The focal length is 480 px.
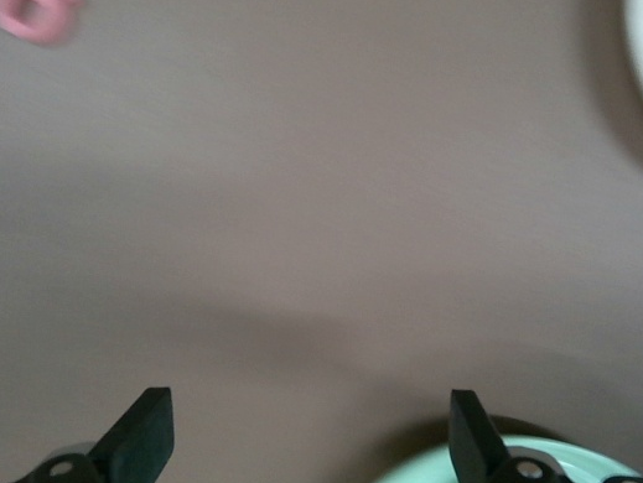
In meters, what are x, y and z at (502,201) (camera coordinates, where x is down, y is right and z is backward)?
(-0.021, 0.094, -0.244)

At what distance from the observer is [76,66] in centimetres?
25.2

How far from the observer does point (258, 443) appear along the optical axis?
0.264 metres

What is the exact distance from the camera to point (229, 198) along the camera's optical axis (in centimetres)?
25.3

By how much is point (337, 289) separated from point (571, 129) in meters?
0.146

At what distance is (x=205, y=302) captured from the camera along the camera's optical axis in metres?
0.259

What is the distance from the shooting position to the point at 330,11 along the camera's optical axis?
24.1cm

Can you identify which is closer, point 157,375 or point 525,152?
point 525,152

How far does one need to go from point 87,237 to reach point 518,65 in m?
0.242

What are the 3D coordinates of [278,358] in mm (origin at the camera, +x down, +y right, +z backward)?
(63, -23, -259)

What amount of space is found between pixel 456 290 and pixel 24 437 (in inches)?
9.88

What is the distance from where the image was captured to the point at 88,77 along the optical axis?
0.828 ft

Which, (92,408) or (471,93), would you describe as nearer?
(471,93)

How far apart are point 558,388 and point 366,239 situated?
130 mm

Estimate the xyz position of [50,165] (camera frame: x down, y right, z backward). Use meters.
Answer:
(-0.040, -0.143, -0.258)

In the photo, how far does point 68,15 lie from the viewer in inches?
9.84

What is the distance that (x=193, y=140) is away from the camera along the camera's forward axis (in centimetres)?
25.2

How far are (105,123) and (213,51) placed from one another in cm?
6.8

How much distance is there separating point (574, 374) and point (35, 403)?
0.962 feet

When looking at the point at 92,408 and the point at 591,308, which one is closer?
the point at 591,308

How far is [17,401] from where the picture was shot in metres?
0.271
